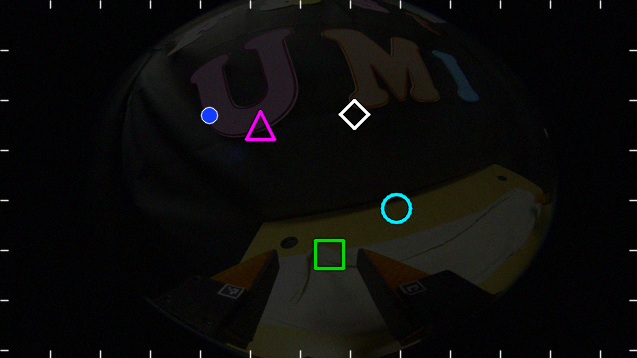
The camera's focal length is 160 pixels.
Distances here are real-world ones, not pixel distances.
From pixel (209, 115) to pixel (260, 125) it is 15.3 cm.
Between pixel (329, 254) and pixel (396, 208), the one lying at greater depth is pixel (396, 208).
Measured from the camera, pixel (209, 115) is 30.4 cm away.
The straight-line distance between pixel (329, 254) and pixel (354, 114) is 37.4 cm.
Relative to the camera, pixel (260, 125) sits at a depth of 33.5 cm.
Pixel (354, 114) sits 33.3 cm from the camera.
